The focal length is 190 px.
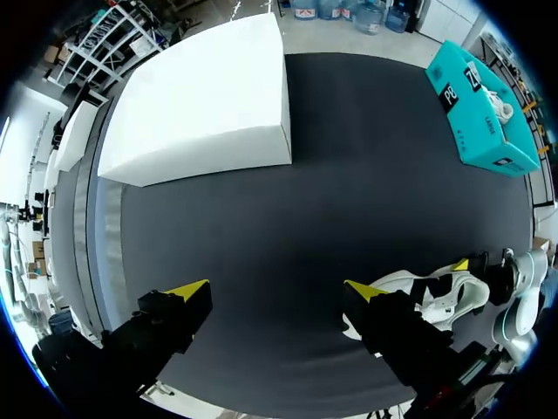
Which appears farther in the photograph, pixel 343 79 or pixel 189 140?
pixel 343 79

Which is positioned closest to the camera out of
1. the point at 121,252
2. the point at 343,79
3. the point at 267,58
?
the point at 267,58

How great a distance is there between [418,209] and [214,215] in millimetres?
381

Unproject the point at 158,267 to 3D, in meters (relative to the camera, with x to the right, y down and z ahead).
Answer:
(-0.275, 0.123, 0.348)

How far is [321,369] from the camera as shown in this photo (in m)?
0.272

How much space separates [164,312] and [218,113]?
20.4 centimetres

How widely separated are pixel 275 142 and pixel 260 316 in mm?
291

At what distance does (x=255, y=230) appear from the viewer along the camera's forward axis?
313 millimetres

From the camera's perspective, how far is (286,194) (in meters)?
0.309

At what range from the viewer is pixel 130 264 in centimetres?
36.8

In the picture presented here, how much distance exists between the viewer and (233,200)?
32.4 cm

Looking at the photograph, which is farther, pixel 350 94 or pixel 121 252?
pixel 121 252

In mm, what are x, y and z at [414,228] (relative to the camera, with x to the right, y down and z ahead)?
(248, 26, 266)

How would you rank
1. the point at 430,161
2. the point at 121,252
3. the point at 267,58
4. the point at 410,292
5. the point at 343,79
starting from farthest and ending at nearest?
the point at 121,252 > the point at 343,79 > the point at 430,161 > the point at 410,292 > the point at 267,58

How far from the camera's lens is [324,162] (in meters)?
0.301

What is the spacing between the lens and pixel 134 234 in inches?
14.46

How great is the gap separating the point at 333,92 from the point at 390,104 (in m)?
0.126

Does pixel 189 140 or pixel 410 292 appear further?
pixel 410 292

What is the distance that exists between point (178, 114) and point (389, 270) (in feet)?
1.344

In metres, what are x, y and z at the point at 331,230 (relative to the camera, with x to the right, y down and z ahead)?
(0.088, 0.028, 0.292)

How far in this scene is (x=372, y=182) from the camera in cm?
28.5

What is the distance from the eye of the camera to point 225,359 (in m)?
0.307

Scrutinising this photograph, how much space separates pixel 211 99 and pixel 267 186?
0.565 ft
